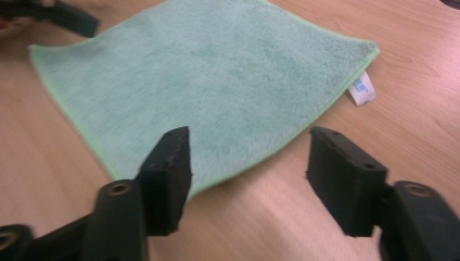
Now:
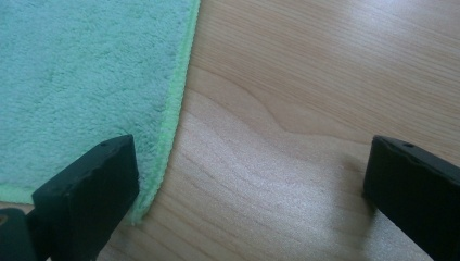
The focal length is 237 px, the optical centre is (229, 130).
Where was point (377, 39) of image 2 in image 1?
out of view
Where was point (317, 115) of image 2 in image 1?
hidden
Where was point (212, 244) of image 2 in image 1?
out of view
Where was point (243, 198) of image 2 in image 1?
out of view
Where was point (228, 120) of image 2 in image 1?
hidden
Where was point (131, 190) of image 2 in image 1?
on the gripper
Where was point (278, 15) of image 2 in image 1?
[397, 148]
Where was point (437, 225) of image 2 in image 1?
on the gripper
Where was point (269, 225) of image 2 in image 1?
out of view
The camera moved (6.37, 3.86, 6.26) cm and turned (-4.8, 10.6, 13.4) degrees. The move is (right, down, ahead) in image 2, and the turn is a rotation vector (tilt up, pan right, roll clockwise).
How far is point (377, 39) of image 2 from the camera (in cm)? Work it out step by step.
Same point in image 1: out of view, so can't triangulate
Depth ≈ 12.9 cm
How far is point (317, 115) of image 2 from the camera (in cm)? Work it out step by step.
Same point in image 1: hidden, so can't triangulate
Depth ≈ 11.1 cm
